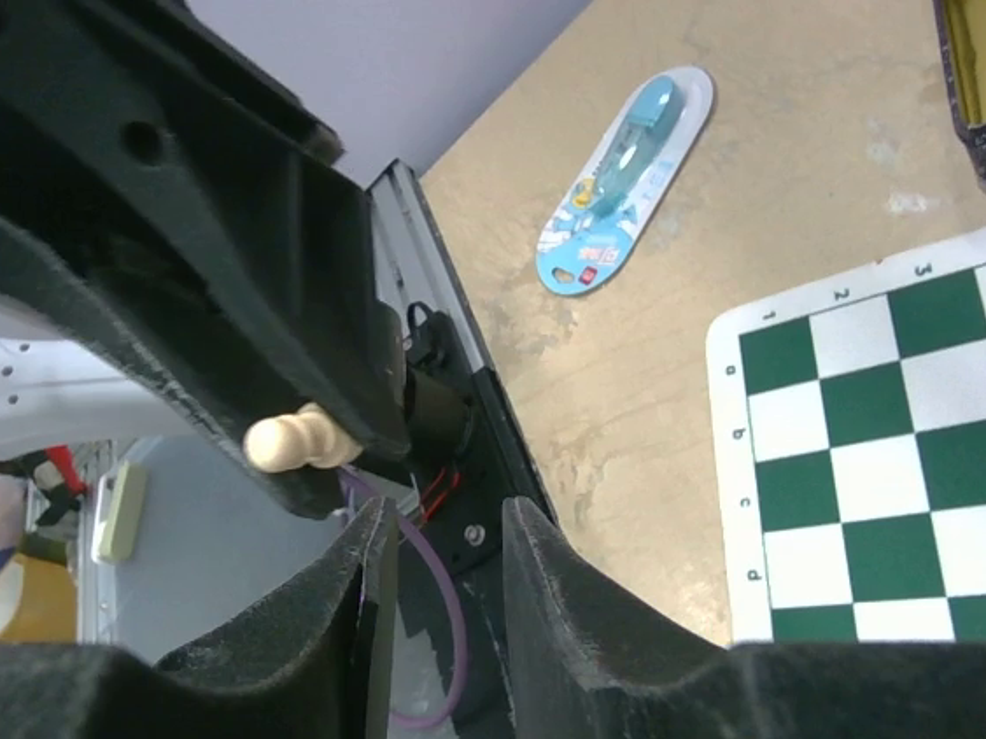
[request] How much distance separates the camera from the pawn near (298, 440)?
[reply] The pawn near (298, 440) lies at roughly 15.8 centimetres from the camera.
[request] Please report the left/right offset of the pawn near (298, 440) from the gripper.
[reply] I need to move sideways to line up with the pawn near (298, 440), and the move is 3.1 centimetres to the left.
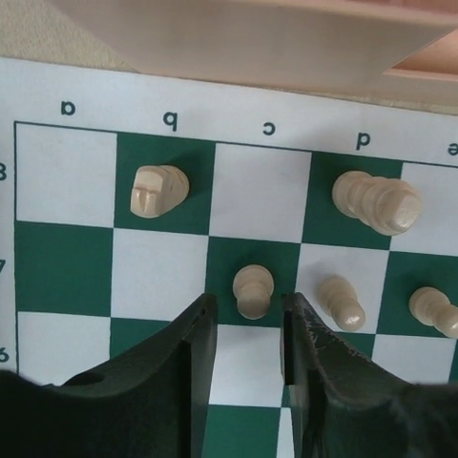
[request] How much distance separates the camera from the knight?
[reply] The knight lies at roughly 12.3 centimetres from the camera.
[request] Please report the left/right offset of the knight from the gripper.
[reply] I need to move sideways to line up with the knight, and the move is 2.8 centimetres to the left.
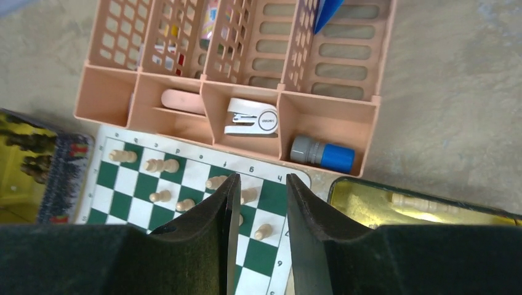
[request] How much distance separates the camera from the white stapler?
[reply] The white stapler lies at roughly 28.5 centimetres from the camera.
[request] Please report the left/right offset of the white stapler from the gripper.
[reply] I need to move sideways to line up with the white stapler, and the move is 1.6 centimetres to the left.
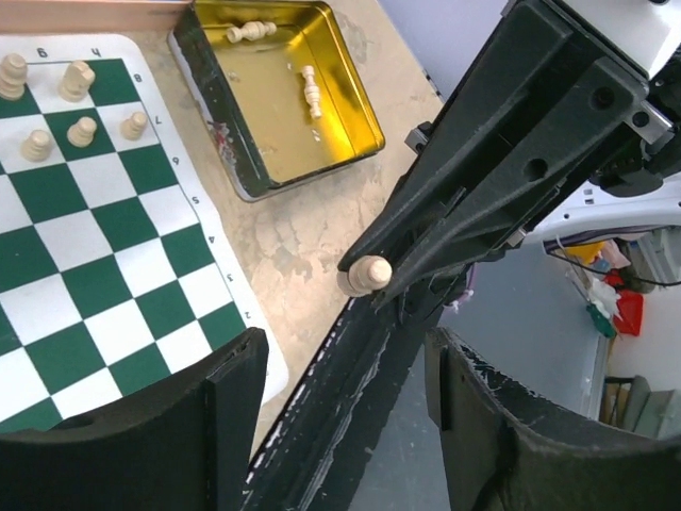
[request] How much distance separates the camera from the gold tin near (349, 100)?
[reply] The gold tin lies at roughly 51.7 centimetres from the camera.
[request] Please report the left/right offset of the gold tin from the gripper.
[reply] I need to move sideways to line up with the gold tin, and the move is 2.2 centimetres to the left.
